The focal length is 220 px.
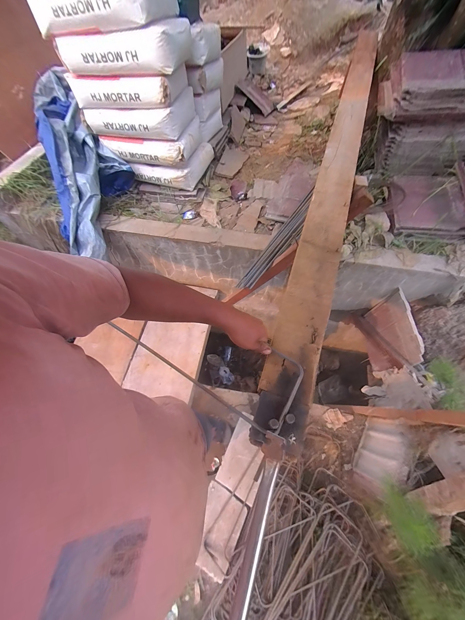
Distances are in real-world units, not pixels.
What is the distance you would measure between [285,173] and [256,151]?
0.376 metres

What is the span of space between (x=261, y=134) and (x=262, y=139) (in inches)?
2.97

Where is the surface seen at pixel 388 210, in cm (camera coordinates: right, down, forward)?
(77.5, -49.5, 111.1)

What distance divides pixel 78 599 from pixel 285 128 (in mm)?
2284

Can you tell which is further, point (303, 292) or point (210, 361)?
point (210, 361)

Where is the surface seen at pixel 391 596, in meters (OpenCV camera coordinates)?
(0.546, 0.987, 0.771)

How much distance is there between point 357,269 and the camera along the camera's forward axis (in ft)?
3.736

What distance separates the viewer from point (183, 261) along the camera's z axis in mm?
1398

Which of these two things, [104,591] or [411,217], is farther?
[411,217]

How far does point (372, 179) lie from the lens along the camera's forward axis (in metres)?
1.251

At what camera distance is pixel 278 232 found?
3.969ft

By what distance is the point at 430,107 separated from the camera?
960 mm

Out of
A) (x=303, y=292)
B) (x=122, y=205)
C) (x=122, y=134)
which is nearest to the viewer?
(x=303, y=292)

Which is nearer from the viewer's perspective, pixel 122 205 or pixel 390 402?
pixel 390 402

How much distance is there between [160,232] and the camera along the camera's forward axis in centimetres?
124.1

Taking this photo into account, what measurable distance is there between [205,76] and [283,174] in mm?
648

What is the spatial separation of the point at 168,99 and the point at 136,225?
59.3cm

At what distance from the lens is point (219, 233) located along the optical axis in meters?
1.241

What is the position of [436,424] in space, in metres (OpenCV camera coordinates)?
(0.631, 0.353, 0.693)

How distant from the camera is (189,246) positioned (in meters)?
1.269

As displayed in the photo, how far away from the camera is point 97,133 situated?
3.769 feet

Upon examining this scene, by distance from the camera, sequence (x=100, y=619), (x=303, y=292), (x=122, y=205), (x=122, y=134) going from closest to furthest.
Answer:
1. (x=100, y=619)
2. (x=303, y=292)
3. (x=122, y=134)
4. (x=122, y=205)

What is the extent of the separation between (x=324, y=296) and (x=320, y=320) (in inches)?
2.54
